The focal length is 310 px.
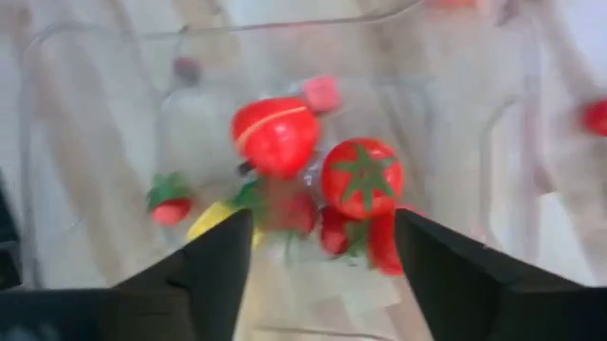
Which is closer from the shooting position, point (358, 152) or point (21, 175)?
point (358, 152)

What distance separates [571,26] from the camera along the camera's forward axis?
0.213 metres

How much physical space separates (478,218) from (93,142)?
13.22 inches

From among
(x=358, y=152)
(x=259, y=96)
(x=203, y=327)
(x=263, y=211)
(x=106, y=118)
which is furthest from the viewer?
(x=106, y=118)

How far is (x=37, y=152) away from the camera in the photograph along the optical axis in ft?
0.972

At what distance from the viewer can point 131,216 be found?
281mm

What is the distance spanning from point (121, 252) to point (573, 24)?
0.403 m

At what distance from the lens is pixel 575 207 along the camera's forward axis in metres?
0.217

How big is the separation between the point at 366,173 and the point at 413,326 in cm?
13.6

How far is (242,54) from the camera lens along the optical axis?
258 mm

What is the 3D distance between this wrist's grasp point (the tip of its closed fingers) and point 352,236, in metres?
0.114

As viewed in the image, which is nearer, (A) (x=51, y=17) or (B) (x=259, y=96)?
(B) (x=259, y=96)

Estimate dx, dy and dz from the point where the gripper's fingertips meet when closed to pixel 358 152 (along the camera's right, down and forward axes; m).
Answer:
(0.026, -0.030, 0.088)

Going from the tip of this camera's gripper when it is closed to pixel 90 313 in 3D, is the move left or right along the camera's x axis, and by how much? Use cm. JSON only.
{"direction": "left", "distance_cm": 3.5}

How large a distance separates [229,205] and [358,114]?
0.121 meters

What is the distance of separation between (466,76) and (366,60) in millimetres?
74

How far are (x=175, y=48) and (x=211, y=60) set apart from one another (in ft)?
0.118

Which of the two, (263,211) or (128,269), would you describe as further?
(128,269)

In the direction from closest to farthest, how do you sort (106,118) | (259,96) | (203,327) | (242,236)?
(203,327), (242,236), (259,96), (106,118)

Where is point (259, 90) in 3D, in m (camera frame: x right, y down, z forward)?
(-0.035, -0.066, 0.256)

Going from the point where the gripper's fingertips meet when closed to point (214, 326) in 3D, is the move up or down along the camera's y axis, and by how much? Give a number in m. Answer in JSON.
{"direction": "down", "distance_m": 0.018}

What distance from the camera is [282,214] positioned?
224 millimetres

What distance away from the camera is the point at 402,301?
241 millimetres

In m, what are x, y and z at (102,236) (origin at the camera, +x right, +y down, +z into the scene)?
(-0.186, 0.062, 0.287)

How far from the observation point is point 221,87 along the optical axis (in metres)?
0.262

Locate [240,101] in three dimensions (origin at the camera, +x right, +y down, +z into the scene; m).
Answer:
(-0.051, -0.057, 0.259)

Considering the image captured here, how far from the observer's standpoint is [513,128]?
0.730 feet
